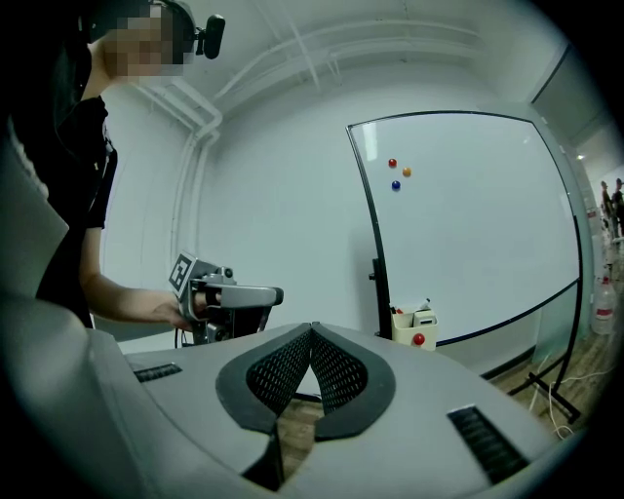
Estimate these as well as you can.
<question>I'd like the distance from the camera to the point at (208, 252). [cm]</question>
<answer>About 139.7 centimetres.</answer>
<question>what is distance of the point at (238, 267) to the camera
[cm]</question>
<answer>123.1 centimetres.</answer>
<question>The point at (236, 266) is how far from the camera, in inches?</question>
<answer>48.8 inches, roughly.</answer>
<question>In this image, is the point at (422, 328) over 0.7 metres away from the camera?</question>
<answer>no</answer>
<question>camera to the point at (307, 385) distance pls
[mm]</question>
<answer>It's about 813 millimetres away.</answer>
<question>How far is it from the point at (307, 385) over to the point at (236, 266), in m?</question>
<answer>It comes to 1.115 metres.</answer>
